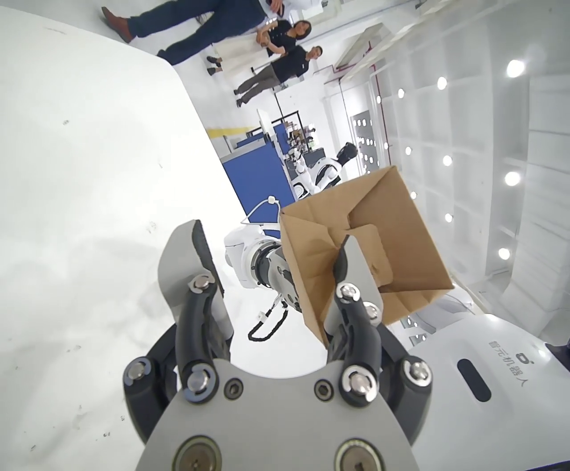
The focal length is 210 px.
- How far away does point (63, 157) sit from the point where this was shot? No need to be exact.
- About 231 mm.
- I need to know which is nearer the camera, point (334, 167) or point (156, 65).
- That's point (156, 65).
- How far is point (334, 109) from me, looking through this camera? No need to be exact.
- The depth is 6011 mm.
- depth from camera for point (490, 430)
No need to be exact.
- Depth: 247 mm.
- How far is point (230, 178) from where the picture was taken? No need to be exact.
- Depth: 1193 mm.
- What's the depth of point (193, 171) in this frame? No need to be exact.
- Point (193, 171) sits about 500 mm away.
